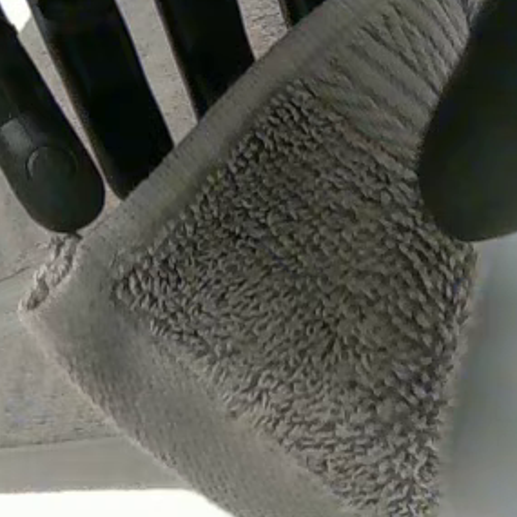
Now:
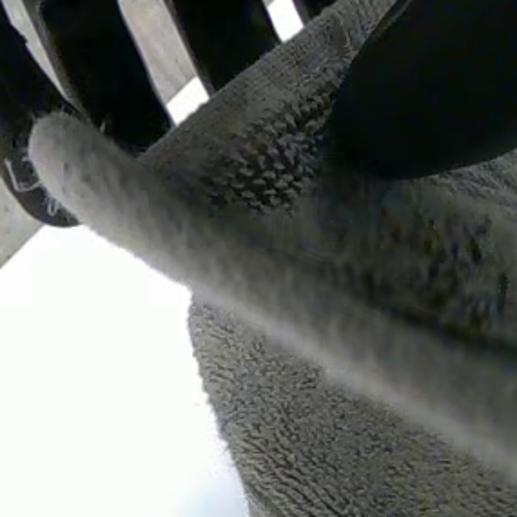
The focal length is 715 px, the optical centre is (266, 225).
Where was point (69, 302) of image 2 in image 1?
out of view
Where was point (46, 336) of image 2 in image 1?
out of view
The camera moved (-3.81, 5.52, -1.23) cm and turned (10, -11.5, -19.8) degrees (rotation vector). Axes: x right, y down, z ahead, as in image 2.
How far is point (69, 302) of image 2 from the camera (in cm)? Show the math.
Match in image 1: out of view, so can't triangulate
Depth ≈ 45.3 cm
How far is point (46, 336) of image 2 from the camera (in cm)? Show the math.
Match in image 1: out of view, so can't triangulate
Depth ≈ 43.7 cm
